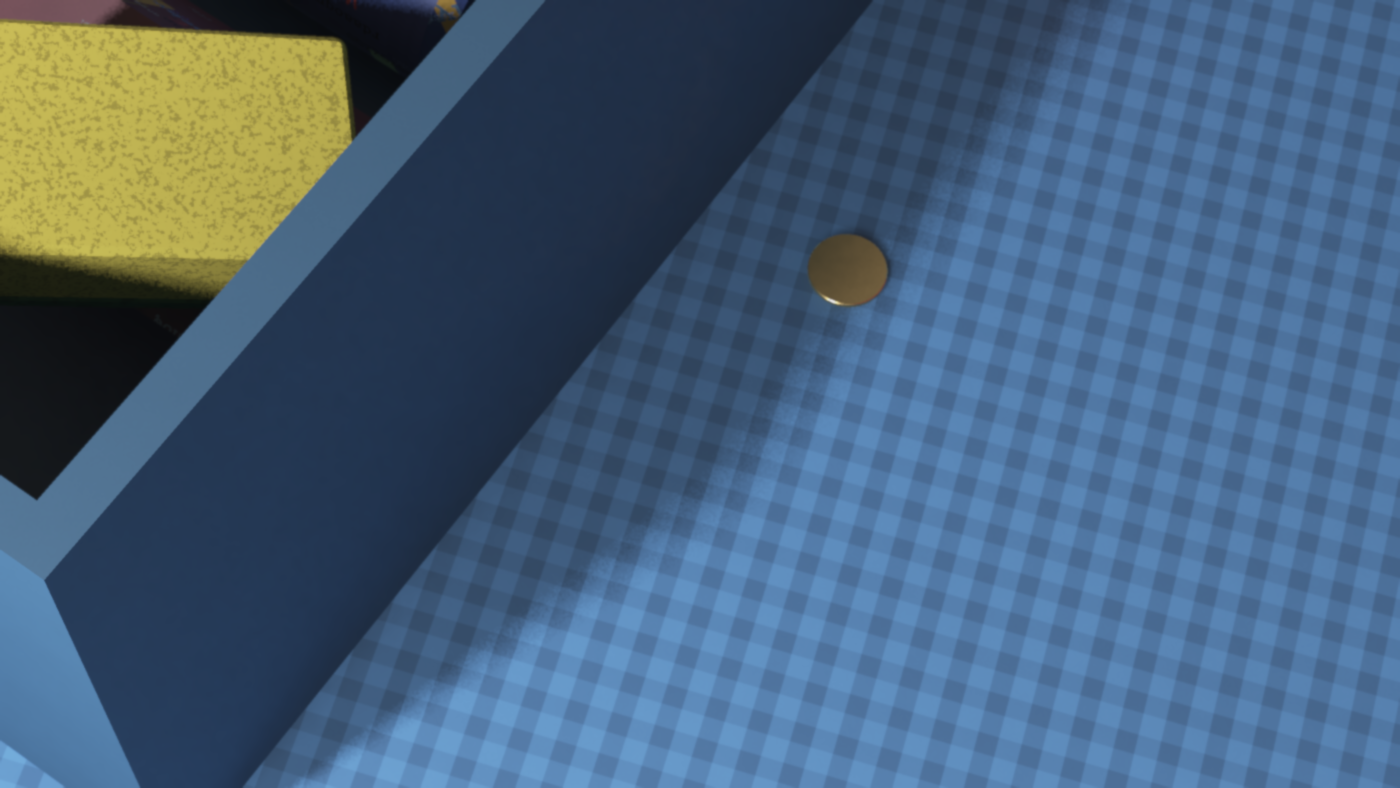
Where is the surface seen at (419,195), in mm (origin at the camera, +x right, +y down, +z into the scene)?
(-65, -46, 652)

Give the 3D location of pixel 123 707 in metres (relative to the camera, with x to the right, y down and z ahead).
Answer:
(-0.137, 0.075, 0.673)

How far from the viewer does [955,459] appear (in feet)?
2.784

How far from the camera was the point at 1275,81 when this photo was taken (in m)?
0.910

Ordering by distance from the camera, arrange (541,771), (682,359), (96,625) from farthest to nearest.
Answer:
(682,359)
(541,771)
(96,625)

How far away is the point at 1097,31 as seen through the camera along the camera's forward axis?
0.915 m

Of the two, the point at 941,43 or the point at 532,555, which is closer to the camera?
the point at 532,555

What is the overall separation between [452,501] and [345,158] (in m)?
0.204

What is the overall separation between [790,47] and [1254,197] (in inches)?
6.18

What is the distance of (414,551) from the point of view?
2.668 feet

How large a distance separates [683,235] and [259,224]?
0.180m

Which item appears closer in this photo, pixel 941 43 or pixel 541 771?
pixel 541 771

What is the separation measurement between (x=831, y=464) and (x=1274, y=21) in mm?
218

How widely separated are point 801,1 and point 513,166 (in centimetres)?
17.4

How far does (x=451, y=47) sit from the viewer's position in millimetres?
646

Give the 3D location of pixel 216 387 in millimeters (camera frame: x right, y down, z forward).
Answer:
(-105, -1, 610)

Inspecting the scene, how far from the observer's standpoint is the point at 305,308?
24.78 inches

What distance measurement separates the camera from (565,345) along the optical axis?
830 millimetres

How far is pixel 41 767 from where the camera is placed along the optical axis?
0.792 metres

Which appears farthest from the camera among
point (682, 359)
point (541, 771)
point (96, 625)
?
point (682, 359)

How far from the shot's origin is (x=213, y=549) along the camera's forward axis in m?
0.665

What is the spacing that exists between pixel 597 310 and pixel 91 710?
0.739 feet
